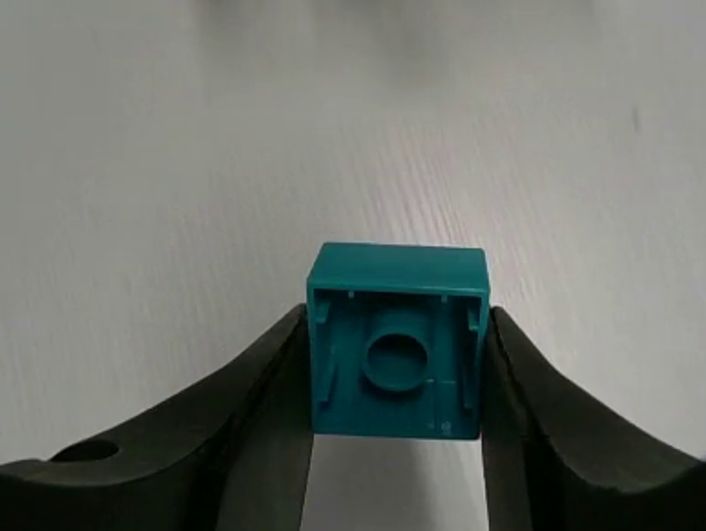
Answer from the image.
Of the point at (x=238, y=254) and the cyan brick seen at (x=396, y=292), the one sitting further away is the point at (x=238, y=254).
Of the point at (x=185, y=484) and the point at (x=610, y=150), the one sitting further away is the point at (x=610, y=150).
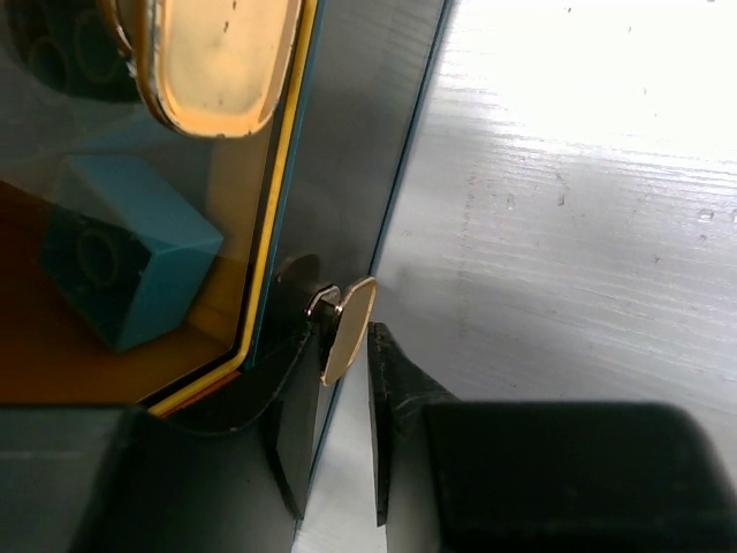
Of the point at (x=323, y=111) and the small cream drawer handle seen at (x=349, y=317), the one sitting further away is the small cream drawer handle seen at (x=349, y=317).
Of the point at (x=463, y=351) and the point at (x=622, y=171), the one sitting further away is the point at (x=463, y=351).
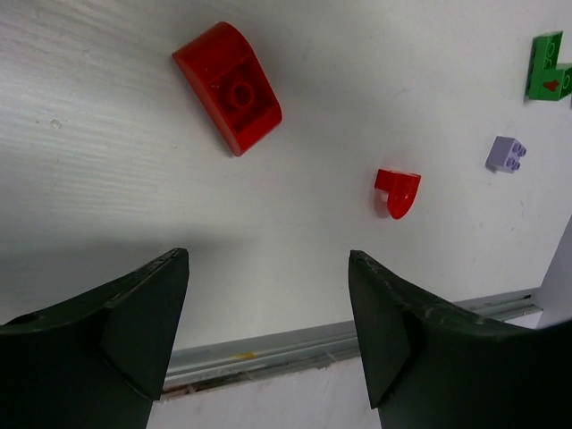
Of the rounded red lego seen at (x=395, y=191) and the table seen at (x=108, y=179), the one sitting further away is the rounded red lego.
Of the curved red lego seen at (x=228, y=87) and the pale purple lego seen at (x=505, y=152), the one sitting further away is the pale purple lego.
